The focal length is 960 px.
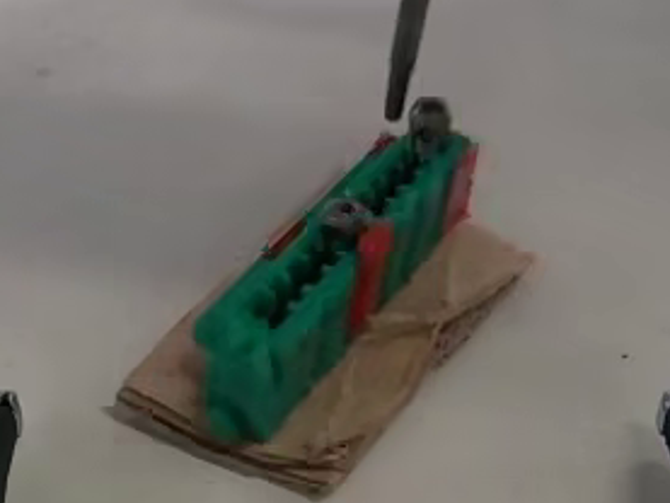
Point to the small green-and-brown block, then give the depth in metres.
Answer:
[342,284], 0.104 metres

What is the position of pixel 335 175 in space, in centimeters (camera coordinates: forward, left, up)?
(14.3, 0.0, 1.1)

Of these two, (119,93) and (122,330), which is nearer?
(122,330)

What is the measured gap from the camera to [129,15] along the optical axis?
173 millimetres

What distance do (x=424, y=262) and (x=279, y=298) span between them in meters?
0.03

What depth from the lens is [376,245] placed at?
10.9cm

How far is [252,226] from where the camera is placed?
13.3cm

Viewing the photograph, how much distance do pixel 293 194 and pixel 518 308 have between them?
0.04 m

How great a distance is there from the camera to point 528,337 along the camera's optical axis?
121 millimetres

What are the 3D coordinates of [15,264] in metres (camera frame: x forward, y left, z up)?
(0.125, 0.043, -0.002)

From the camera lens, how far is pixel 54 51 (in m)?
0.16

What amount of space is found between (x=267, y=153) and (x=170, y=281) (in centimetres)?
3.0

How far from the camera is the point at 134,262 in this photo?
127mm

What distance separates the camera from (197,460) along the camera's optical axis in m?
0.10

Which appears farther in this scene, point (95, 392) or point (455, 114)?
point (455, 114)

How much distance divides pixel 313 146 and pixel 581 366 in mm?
54

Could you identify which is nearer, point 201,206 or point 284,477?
point 284,477

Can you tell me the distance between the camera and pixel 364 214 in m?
0.11
